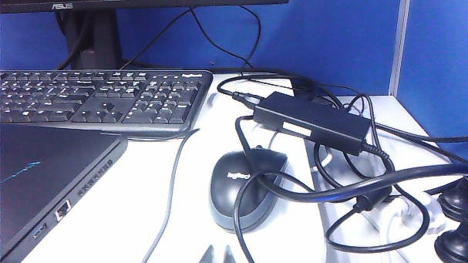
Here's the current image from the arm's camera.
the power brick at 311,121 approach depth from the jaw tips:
279 mm.
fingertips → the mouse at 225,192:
180 mm.
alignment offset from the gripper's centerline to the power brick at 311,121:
Right by 73 mm / down by 139 mm.
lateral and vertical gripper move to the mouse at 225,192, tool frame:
Left by 14 mm / down by 115 mm.
